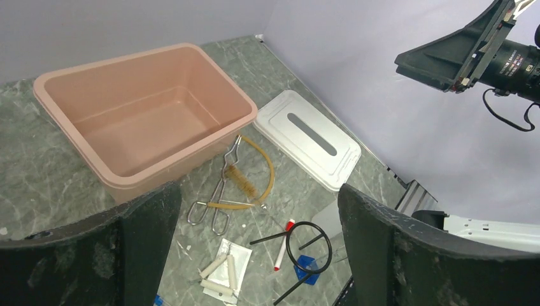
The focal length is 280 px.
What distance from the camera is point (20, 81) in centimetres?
51.4

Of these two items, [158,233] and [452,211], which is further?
[452,211]

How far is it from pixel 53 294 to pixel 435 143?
868 millimetres

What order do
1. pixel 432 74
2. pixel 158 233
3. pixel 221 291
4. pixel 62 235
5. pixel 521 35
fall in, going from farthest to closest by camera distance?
pixel 521 35, pixel 221 291, pixel 432 74, pixel 158 233, pixel 62 235

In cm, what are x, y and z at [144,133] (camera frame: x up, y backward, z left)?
(4.3, -55.6, 25.4)

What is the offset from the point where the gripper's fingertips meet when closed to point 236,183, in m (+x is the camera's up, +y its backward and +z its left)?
(-0.043, -0.430, 0.063)

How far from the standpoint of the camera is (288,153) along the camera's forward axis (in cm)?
68.4

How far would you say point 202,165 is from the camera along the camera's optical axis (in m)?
0.576

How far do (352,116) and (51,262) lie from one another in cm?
89.9

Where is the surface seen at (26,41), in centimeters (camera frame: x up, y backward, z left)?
(19.9, -48.0, 42.8)

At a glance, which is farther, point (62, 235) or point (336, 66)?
point (336, 66)

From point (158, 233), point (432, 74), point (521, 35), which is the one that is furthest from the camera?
point (521, 35)

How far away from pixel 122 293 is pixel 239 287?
420 millimetres

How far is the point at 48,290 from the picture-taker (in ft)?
0.201

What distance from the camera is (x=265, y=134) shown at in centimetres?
69.1

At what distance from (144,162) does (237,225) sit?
21.4 centimetres

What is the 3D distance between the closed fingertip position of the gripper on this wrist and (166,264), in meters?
0.374

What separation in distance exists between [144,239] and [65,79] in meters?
0.419

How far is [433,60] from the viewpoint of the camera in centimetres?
35.1

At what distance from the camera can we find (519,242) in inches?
18.04

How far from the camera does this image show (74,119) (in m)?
0.469

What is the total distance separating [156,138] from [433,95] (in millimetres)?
686

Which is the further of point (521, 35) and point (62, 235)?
point (521, 35)

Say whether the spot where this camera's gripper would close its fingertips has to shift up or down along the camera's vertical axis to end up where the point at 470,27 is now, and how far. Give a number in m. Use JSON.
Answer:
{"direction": "up", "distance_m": 0.170}

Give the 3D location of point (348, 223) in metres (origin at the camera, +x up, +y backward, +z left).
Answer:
(-0.032, -0.128, -0.037)

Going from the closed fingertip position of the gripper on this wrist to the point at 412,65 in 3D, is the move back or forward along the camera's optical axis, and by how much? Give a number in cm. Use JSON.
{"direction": "forward", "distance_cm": 21.2}

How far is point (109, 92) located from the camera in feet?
1.579
